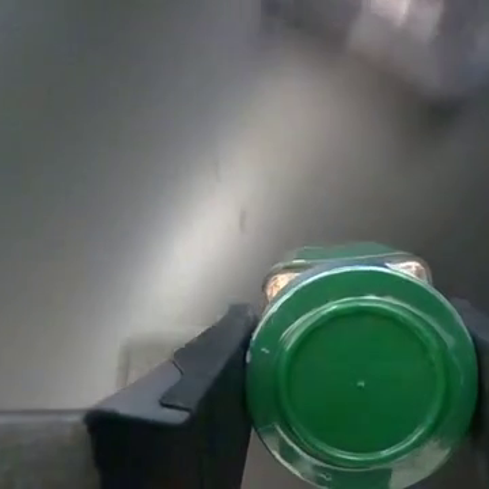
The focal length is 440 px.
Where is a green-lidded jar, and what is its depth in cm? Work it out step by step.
Position in the image: (363, 357)
Edge pixels: (247, 366), (476, 366)
Size in the image = 476 - 247 = 229 px
Real size ~ 4.2 cm
Distance from the camera = focal length * real size / size in the image = 440 * 4.2 / 229 = 8.1 cm
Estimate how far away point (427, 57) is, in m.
0.322
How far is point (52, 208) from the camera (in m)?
0.284
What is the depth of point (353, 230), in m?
0.301
